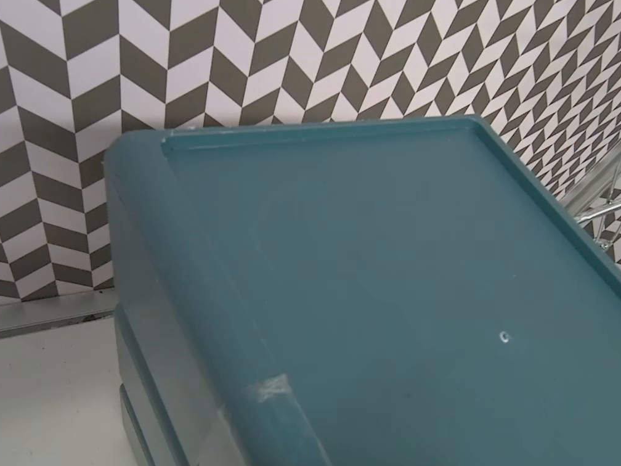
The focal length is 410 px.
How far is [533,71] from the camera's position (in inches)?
17.44

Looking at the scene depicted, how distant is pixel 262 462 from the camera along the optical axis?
0.262ft

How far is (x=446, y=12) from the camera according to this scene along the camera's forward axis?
1.107 feet

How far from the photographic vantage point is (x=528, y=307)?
0.155m

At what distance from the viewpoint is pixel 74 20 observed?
22.2 centimetres

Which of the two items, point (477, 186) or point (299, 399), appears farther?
point (477, 186)

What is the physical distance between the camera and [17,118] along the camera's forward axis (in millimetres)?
240

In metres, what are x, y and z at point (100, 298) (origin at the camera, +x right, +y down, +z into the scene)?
(-0.182, 0.055, 0.351)

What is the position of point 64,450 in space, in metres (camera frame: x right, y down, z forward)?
(-0.168, 0.139, 0.262)

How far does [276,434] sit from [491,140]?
18.7 cm

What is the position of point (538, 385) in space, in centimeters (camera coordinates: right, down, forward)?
(7.5, 4.7, 13.2)

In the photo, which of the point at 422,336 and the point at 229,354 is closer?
the point at 229,354

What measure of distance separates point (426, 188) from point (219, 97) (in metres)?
0.173

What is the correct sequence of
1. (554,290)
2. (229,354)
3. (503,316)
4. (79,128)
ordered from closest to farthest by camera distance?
(229,354), (503,316), (554,290), (79,128)

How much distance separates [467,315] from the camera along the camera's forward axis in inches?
5.49

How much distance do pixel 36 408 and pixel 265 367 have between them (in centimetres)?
27.3

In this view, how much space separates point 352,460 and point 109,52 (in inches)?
9.40

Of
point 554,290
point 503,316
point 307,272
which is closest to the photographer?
point 307,272

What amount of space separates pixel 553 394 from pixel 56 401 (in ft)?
1.009

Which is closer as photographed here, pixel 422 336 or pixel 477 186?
pixel 422 336

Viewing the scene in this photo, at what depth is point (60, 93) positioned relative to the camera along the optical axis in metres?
0.242

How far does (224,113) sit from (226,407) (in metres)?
0.248

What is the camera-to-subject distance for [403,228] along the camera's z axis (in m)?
0.155
